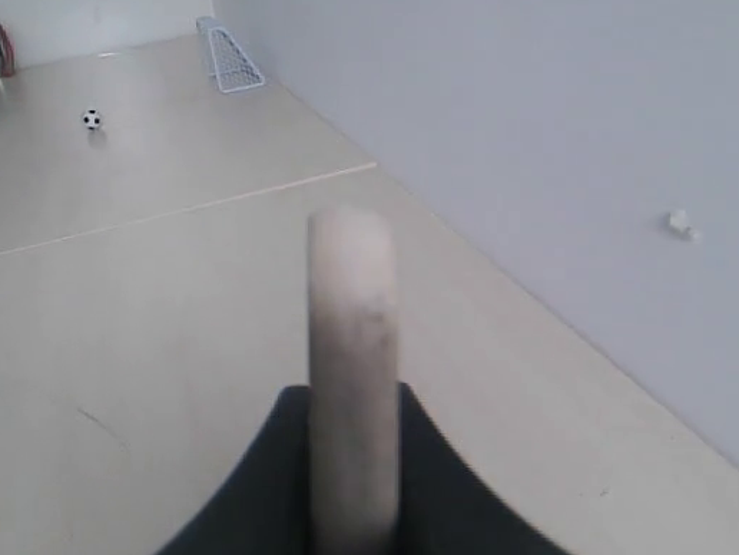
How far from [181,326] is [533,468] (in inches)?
12.72

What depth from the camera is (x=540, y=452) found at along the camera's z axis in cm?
43.6

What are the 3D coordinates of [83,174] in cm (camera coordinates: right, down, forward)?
(-41.6, -15.0, 100.7)

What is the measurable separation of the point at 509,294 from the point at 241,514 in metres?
0.53

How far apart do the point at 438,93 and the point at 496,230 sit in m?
0.14

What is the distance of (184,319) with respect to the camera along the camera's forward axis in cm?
61.7

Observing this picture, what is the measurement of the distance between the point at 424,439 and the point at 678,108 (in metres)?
0.34

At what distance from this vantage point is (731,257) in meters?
0.37

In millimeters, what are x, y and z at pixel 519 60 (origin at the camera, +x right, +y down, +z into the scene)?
(108, -157, 511)

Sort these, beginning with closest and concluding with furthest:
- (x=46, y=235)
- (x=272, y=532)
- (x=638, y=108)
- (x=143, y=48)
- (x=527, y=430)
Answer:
(x=272, y=532) → (x=638, y=108) → (x=527, y=430) → (x=46, y=235) → (x=143, y=48)

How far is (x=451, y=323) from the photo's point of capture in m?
0.57

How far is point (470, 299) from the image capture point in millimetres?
595

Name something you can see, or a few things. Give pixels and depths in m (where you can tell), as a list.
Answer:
- tiny goal net (231, 56)
- small black-and-white ball (93, 118): 1.235 m

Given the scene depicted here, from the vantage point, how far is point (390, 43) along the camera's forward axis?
0.74 m

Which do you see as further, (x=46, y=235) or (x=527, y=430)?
(x=46, y=235)

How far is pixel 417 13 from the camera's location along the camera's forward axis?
25.81 inches

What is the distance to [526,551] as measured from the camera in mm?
75

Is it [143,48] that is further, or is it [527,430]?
[143,48]
